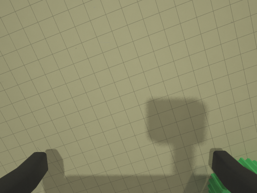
point (116, 168) or point (27, 58) farther away	point (116, 168)
camera-to-point (51, 66) distance	0.12 m
point (149, 104) z-depth	0.13 m
point (206, 49) z distance from camera	0.12 m
lens-to-point (226, 61) distance	0.12 m
distance camera to point (200, 185)	0.15 m
